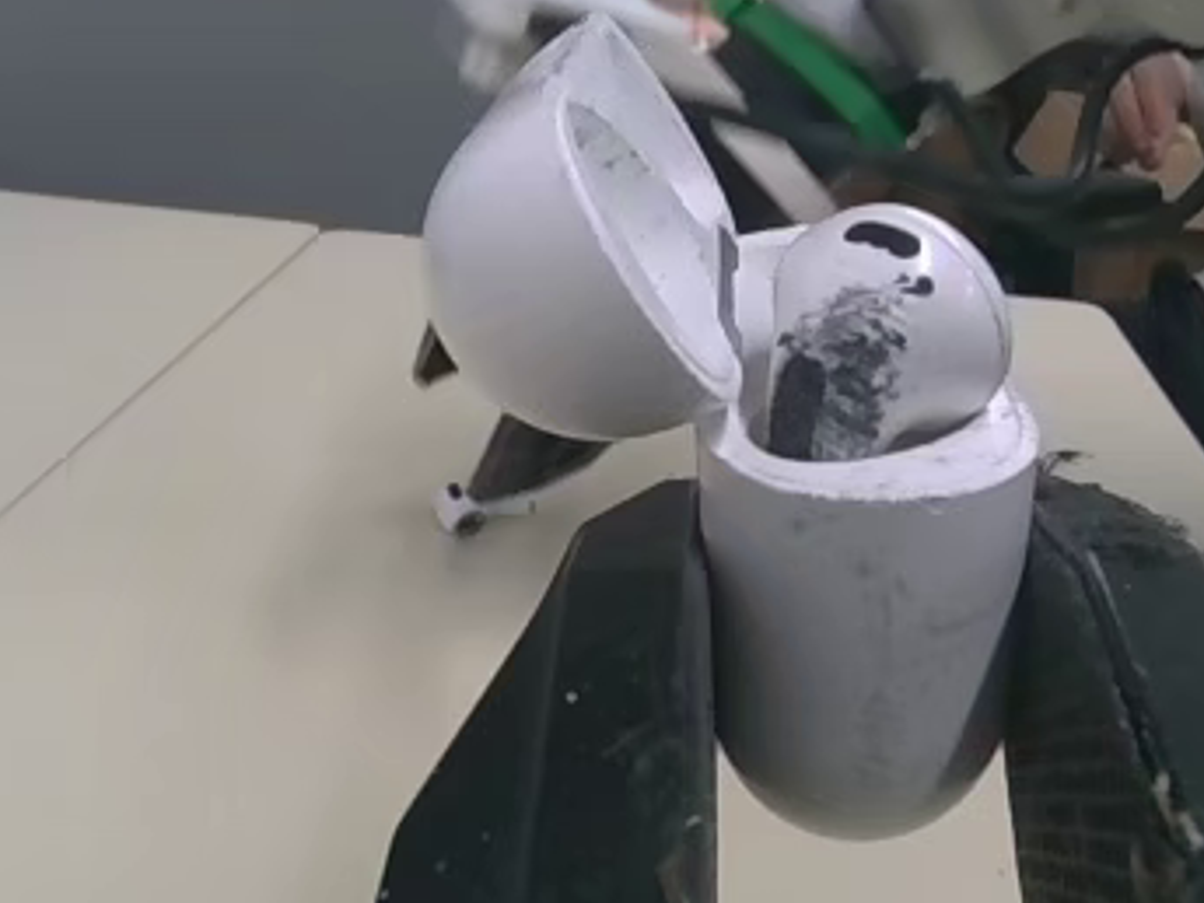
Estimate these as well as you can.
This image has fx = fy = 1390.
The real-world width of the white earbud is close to 14 mm.
